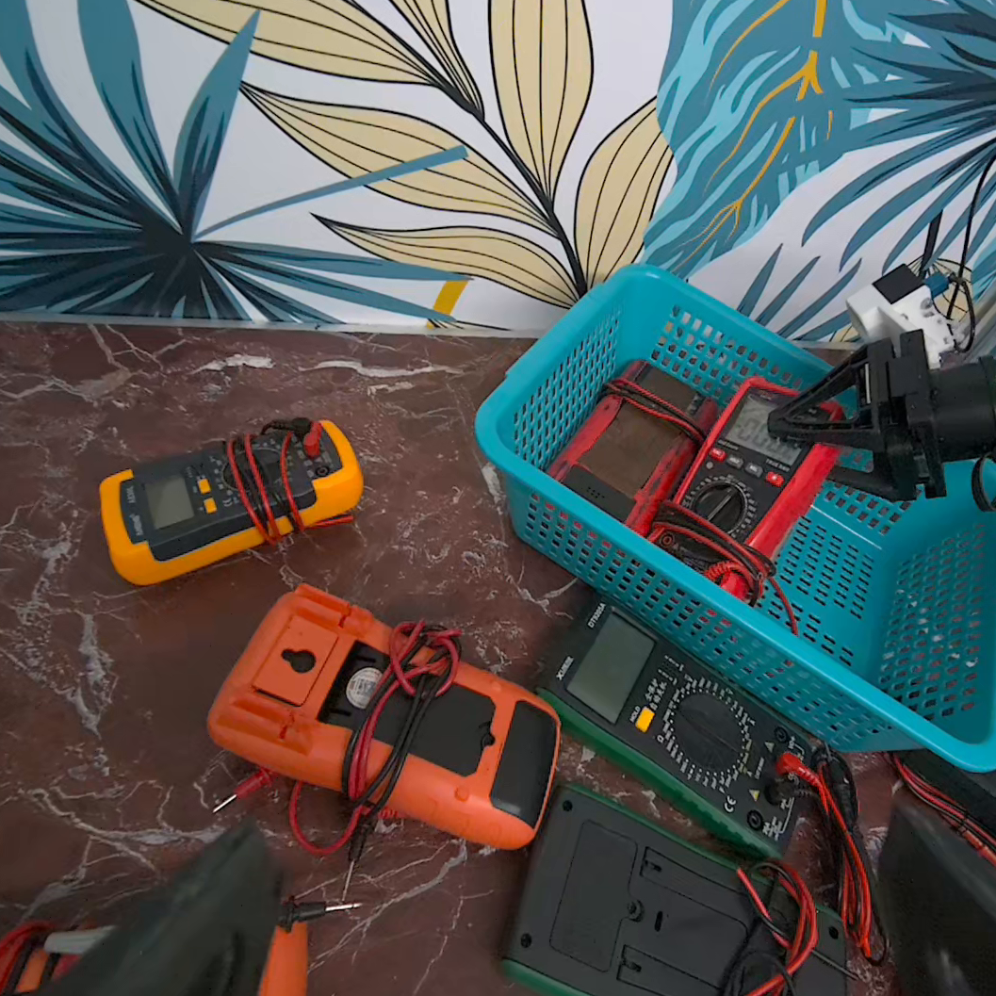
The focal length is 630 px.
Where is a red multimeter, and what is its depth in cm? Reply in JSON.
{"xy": [754, 481], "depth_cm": 46.6}
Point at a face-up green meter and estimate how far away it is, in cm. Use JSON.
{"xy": [641, 701], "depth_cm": 39.2}
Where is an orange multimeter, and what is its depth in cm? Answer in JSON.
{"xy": [195, 508], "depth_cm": 37.7}
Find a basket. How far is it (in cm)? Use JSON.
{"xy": [898, 669], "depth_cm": 45.5}
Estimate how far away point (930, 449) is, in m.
0.391
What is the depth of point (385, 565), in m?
0.430
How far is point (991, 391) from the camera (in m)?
0.378
